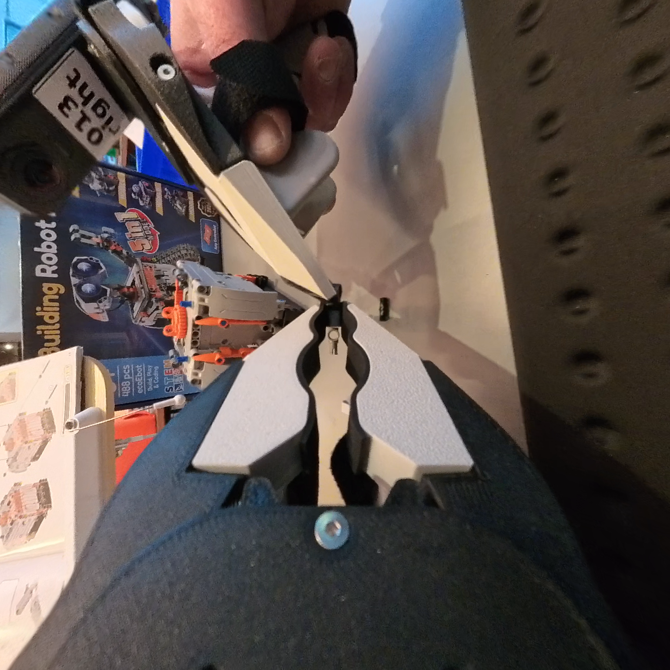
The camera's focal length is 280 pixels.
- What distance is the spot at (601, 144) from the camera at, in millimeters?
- Roughly 92 millimeters from the viewpoint.
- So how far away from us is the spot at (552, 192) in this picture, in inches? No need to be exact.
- The depth is 4 inches.
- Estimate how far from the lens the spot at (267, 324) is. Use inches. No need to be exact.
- 10 inches.
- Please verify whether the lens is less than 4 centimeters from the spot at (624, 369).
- nope
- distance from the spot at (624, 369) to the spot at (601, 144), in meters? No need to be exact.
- Looks like 0.07 meters.
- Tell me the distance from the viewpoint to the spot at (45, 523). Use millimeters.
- Roughly 249 millimeters from the viewpoint.
